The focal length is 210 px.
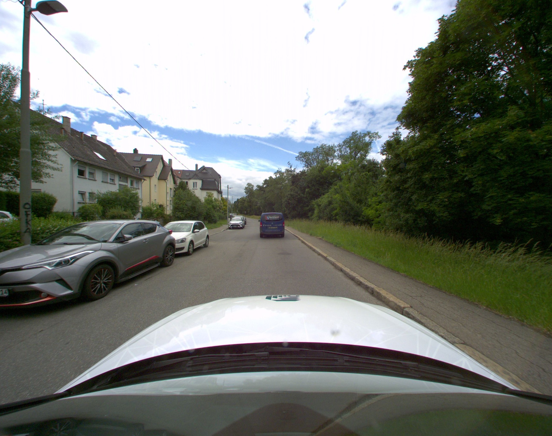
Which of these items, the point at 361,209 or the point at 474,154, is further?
the point at 361,209

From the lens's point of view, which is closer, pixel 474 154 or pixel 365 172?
pixel 474 154

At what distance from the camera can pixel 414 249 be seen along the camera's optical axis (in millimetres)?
7543

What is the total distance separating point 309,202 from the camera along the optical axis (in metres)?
38.8

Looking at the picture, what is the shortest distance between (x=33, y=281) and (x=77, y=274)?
1.71 feet

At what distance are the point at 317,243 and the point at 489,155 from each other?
723cm

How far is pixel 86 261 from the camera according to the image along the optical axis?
3.78 metres

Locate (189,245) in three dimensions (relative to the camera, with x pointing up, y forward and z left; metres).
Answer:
(-1.17, 8.60, 3.78)

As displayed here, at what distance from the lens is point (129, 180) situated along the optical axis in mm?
32229

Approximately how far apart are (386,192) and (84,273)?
11834 millimetres

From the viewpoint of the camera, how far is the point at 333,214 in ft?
69.4

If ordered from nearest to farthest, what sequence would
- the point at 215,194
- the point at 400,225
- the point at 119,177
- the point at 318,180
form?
the point at 400,225
the point at 119,177
the point at 318,180
the point at 215,194

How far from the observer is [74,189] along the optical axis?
2229 cm

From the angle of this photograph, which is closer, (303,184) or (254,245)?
(254,245)

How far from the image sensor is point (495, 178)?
18.4ft

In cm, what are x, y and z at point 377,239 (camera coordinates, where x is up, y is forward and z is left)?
(-101, 911, -431)

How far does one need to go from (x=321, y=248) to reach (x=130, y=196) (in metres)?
25.8

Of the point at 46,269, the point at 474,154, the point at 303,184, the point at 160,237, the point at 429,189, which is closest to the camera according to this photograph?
the point at 46,269

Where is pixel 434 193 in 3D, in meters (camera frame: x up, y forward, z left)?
(0.82, 7.52, -5.62)

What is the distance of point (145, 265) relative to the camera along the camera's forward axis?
5.59 meters

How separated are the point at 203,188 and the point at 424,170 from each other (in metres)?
58.4

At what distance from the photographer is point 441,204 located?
727 centimetres

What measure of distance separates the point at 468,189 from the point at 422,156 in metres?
1.89
